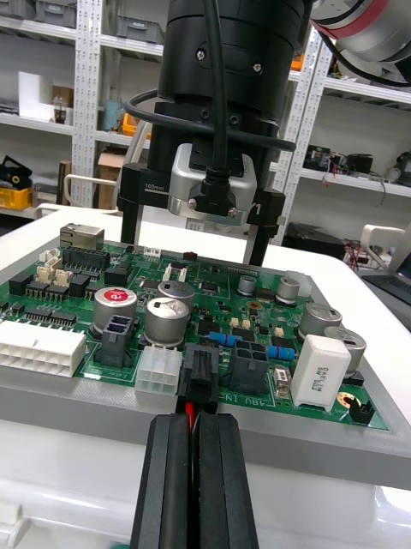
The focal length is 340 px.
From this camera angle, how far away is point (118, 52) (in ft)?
7.93

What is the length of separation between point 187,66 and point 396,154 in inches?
123.61

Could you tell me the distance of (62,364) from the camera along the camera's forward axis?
0.12 meters

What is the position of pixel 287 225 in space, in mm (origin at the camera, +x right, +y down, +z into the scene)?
(726, -412, 2883)

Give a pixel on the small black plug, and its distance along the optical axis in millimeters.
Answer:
(199, 377), 114 millimeters

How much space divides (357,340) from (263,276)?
104 mm

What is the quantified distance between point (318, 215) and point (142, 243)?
8.220ft

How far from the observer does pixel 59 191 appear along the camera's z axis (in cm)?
236.7

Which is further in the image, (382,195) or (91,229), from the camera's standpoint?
(382,195)

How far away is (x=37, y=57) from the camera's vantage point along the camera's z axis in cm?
246.1

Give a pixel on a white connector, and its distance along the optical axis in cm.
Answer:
(159,375), 11.3 cm

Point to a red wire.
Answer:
(189, 410)

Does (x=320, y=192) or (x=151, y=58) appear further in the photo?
(x=320, y=192)

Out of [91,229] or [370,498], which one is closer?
[370,498]

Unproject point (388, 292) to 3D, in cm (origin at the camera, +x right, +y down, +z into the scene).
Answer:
(79.5, 8.1, 143.0)

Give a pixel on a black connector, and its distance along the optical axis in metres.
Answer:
(250,371), 0.119 metres

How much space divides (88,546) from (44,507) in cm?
3.8

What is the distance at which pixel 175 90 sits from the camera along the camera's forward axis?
20.3 centimetres

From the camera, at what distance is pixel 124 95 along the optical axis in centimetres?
261.5

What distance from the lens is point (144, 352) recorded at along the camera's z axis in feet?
0.40

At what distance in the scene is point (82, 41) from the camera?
6.911 ft
